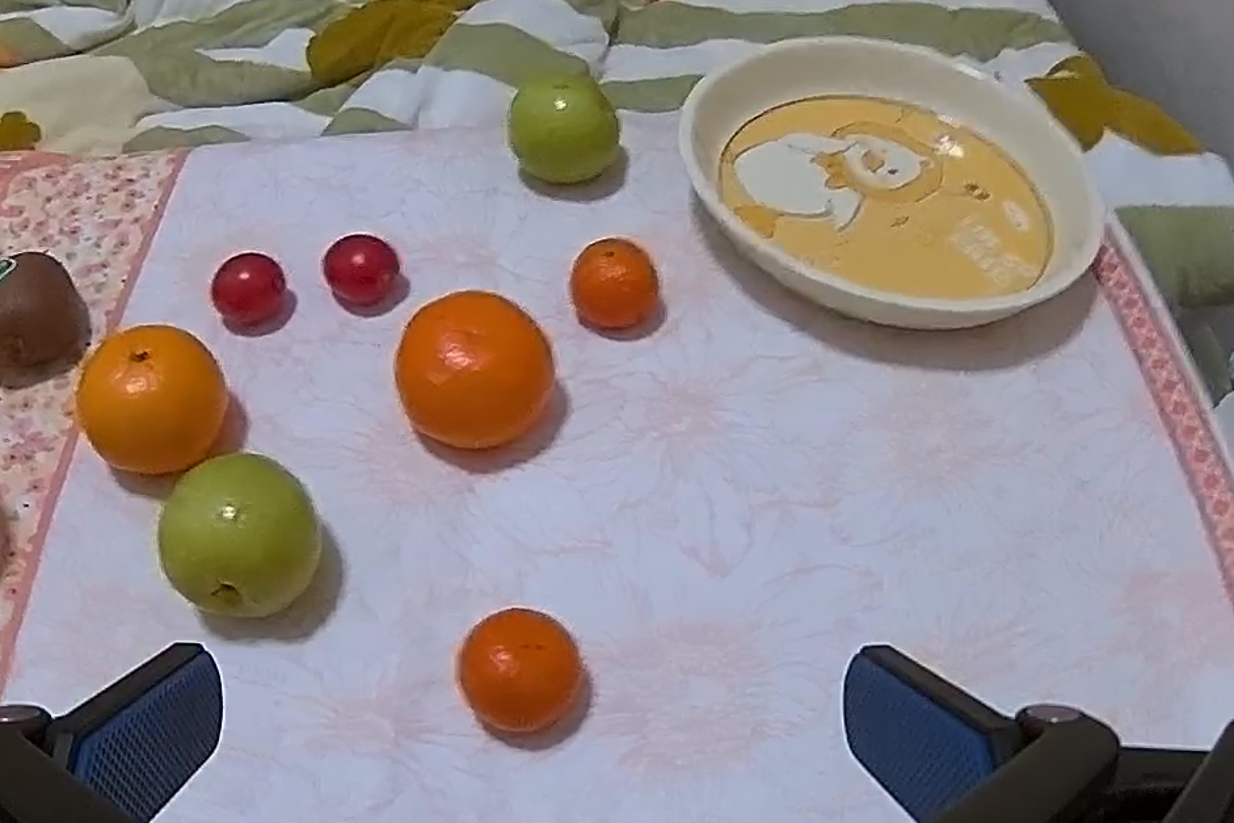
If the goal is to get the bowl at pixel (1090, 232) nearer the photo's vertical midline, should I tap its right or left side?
right
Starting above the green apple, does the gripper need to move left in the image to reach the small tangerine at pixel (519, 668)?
no
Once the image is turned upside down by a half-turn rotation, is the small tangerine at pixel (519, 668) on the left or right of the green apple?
left
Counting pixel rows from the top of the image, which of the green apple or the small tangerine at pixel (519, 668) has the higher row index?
the small tangerine
